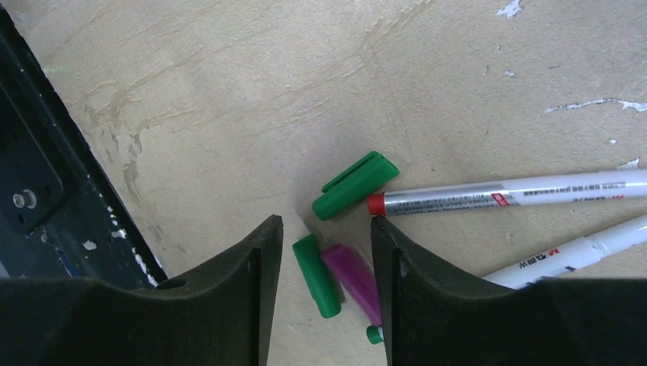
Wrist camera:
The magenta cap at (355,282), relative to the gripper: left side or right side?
Right, judging by the image.
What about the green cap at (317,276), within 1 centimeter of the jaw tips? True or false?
False.
